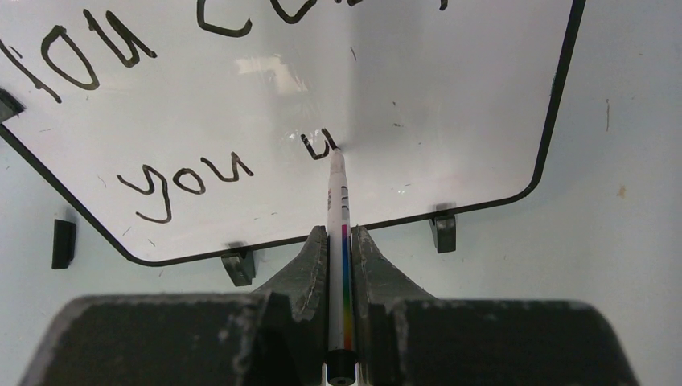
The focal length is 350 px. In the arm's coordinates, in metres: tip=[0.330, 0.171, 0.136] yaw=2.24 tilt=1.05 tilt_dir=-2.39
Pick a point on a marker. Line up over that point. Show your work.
Marker: at (342, 357)
Spot straight below the gripper: (342, 234)
Error right in the picture ~ 0.008 m
Error up in the picture ~ -0.033 m
Picture right, in the arm's axes = (cos(yaw), sin(yaw)) = (cos(2.24), sin(2.24)) = (-0.620, 0.784)
Picture up, in the arm's axes = (-sin(yaw), cos(yaw)) = (-0.784, -0.620)
Move = error right * picture right + error up * picture up = 0.008 * (-0.620, 0.784) + (-0.033) * (-0.784, -0.620) = (0.021, 0.027) m
Target = tip + move = (0.330, 0.171) + (0.021, 0.027) = (0.351, 0.198) m
Distance to move = sqrt(0.021**2 + 0.027**2) = 0.034 m
Lined up before the move (within 0.02 m)? 0.034 >= 0.02, so no
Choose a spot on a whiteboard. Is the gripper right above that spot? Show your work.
Whiteboard: at (420, 76)
Spot straight below the gripper: (342, 234)
Error right in the picture ~ 0.037 m
Error up in the picture ~ 0.077 m
Picture right, in the arm's axes = (cos(yaw), sin(yaw)) = (cos(2.24), sin(2.24)) = (-0.620, 0.784)
Picture up, in the arm's axes = (-sin(yaw), cos(yaw)) = (-0.784, -0.620)
Move = error right * picture right + error up * picture up = 0.037 * (-0.620, 0.784) + 0.077 * (-0.784, -0.620) = (-0.083, -0.019) m
Target = tip + move = (0.330, 0.171) + (-0.083, -0.019) = (0.247, 0.152) m
Distance to move = sqrt((-0.083)**2 + (-0.019)**2) = 0.085 m
Lined up (within 0.02 m)? 0.085 >= 0.02, so no
